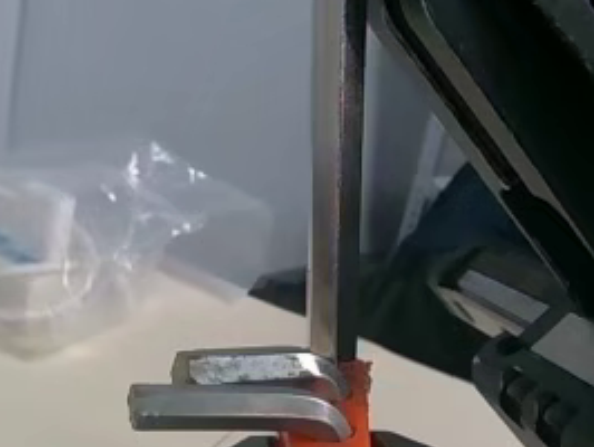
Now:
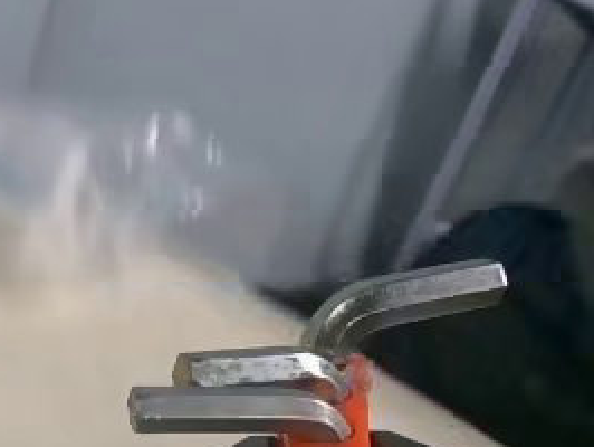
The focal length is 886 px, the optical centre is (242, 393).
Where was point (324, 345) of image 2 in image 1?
on the gripper
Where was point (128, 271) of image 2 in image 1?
[131, 302]
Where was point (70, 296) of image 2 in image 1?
[79, 340]
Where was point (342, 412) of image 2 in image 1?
on the gripper
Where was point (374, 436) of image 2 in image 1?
on the gripper
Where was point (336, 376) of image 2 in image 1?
on the gripper
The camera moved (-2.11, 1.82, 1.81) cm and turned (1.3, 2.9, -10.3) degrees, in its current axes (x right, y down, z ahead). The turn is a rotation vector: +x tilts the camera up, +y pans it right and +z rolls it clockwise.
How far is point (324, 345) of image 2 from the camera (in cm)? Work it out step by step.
Match in image 1: it moves with the camera, so can't triangulate
Estimated depth ≈ 9.4 cm
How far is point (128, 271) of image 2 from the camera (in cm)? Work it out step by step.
Match in image 1: (131, 302)
Lens distortion: small
Without the rotation = (131, 302) rotated by (-1.3, -2.9, 10.3) degrees = (102, 299)
Parallax in y = 299 - 271 = 28 px
Pixels from centre = 299 - 393 = -94 px
Depth = (focal length × move down - pixels from centre × move ahead) / parallax = (886 × 1.82 - (-94) × 1.81) / 28 = (1612.52 - (-170.14)) / 28 = 1782.66 / 28 = 63.7 cm
